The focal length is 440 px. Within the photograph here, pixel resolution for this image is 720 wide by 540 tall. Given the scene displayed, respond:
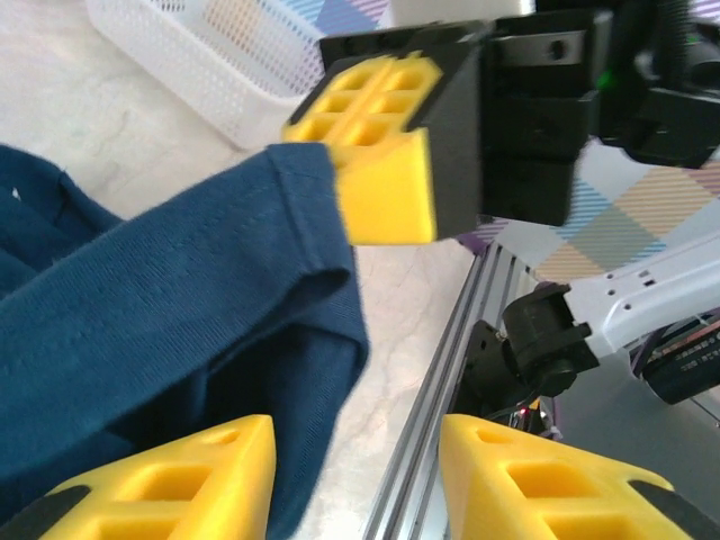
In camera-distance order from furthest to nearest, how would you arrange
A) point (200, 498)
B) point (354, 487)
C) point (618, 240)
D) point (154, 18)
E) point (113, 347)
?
point (618, 240)
point (154, 18)
point (354, 487)
point (113, 347)
point (200, 498)

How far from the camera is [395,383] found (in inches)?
17.85

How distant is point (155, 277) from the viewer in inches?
3.35

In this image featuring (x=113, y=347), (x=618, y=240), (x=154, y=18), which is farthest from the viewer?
(x=618, y=240)

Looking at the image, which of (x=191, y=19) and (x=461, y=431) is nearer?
(x=461, y=431)

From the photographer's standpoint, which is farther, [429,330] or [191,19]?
[191,19]

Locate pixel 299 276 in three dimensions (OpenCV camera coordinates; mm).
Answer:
(-12, 1, 98)

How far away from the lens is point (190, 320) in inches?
3.49

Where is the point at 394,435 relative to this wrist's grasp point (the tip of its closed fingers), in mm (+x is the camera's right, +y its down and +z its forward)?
(37, 119, 320)

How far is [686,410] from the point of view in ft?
2.31

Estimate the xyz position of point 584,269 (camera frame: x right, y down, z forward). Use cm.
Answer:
(37.5, -0.3, 71.4)

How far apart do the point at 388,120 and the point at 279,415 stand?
8.7cm

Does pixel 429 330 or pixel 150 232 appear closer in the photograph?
pixel 150 232

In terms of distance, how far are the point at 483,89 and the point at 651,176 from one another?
596 millimetres

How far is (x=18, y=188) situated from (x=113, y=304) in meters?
0.38

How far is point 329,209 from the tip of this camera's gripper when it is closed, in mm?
51

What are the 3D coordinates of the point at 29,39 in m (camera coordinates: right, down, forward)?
(-0.375, -0.268, 0.507)

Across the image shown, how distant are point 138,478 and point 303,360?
0.07 meters

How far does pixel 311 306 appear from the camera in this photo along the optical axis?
0.11 m

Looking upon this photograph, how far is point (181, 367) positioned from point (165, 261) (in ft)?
0.07

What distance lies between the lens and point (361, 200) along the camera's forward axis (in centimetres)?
11.6

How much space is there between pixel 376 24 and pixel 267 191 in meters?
0.65

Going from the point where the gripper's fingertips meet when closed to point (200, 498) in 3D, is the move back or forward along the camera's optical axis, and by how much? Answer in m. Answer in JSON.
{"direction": "back", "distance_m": 0.032}

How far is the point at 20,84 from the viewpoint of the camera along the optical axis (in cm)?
45.9

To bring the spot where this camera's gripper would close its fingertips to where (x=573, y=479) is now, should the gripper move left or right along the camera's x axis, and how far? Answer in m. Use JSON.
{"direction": "right", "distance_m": 0.033}

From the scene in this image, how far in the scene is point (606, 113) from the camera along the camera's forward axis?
21.5 cm

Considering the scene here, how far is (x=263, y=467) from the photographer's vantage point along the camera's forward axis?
0.08 metres
